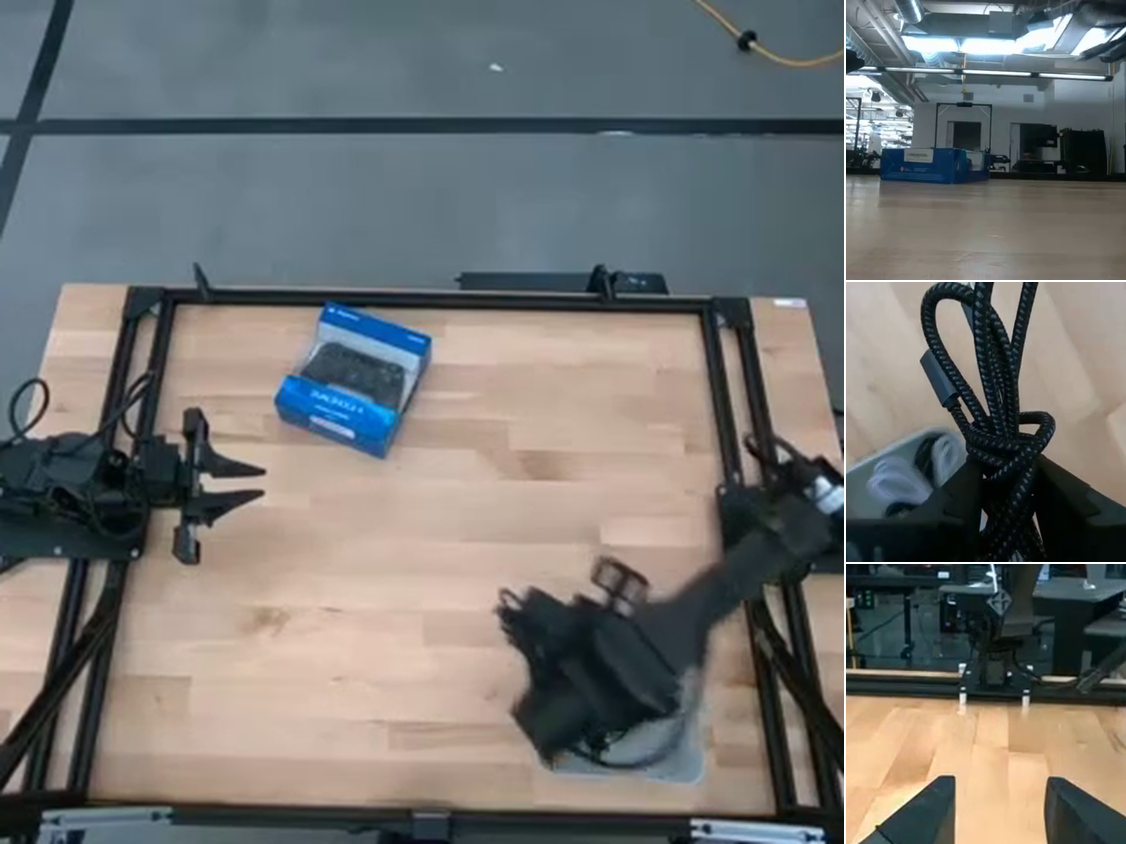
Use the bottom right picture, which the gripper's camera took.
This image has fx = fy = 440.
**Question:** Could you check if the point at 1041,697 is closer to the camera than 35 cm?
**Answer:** no

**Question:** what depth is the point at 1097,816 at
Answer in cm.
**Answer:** 8.2

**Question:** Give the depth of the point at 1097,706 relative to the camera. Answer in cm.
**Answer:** 76.5

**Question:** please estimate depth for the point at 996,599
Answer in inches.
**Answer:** 28.4

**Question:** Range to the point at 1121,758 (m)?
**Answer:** 0.574

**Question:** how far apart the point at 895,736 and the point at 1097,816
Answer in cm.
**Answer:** 55.8

